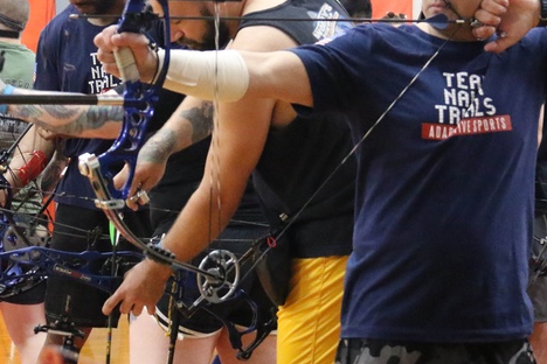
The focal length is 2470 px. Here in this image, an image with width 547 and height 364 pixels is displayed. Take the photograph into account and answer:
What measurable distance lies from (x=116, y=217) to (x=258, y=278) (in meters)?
0.99

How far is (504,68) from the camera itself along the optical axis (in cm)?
400

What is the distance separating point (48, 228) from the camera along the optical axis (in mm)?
5813

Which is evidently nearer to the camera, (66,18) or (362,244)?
(362,244)

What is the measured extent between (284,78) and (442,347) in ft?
1.59

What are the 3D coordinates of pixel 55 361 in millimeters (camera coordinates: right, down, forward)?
(-234, 193, 2656)

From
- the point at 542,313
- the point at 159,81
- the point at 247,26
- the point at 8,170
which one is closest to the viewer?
the point at 159,81

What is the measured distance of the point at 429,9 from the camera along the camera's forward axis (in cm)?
401

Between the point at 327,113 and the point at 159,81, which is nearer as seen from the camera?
the point at 159,81

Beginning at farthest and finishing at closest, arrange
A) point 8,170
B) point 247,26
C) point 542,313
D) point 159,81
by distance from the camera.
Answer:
1. point 542,313
2. point 8,170
3. point 247,26
4. point 159,81

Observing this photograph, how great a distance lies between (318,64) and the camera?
3.85 m

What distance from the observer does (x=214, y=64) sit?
369 centimetres

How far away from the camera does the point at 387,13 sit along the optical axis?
4.96 metres

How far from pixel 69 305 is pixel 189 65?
7.83 feet

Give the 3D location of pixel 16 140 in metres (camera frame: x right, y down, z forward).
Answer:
(-0.54, -0.09, 5.23)

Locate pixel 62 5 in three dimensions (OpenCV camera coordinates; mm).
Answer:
(-458, -384, 5355)

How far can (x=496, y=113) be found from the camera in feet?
12.8

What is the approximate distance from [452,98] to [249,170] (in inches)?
29.5

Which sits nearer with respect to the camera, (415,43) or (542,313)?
(415,43)

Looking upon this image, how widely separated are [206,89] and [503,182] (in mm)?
523

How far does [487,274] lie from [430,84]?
311mm

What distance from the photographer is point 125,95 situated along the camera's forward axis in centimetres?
403

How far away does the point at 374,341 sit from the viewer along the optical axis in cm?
390
